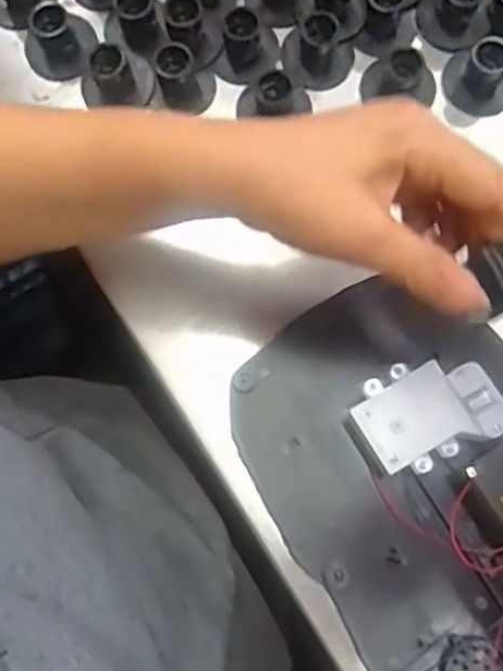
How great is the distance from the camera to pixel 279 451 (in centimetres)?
35.6

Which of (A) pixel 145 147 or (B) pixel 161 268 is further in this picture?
(B) pixel 161 268

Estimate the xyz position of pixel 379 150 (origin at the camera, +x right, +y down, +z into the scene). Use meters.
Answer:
(0.047, -0.068, 0.263)

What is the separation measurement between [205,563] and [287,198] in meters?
0.239

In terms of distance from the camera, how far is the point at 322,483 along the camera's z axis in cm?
35.2

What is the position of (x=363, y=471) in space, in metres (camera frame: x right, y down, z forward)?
(0.056, 0.068, 0.352)

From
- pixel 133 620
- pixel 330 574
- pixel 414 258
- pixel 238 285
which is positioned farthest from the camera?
pixel 238 285

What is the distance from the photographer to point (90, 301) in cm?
76.0

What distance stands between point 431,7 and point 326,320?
7.81 inches

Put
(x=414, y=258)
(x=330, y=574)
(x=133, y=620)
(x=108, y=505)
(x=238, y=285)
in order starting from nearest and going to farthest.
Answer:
(x=414, y=258)
(x=133, y=620)
(x=330, y=574)
(x=108, y=505)
(x=238, y=285)

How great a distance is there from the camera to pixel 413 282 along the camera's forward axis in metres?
0.274

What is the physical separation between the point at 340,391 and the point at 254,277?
112 millimetres

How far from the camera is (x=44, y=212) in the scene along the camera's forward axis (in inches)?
12.67

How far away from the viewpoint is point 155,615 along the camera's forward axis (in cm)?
38.0

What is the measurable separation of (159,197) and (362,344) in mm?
134

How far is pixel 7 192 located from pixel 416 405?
0.686 feet

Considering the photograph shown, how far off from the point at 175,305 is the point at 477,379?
191 mm

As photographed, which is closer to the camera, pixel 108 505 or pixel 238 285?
pixel 108 505

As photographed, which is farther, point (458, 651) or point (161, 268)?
point (161, 268)

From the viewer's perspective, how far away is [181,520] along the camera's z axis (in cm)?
42.1

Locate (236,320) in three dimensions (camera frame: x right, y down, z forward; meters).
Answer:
(-0.009, -0.009, 0.457)

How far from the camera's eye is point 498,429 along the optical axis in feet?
1.082

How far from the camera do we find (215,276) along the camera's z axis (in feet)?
1.442
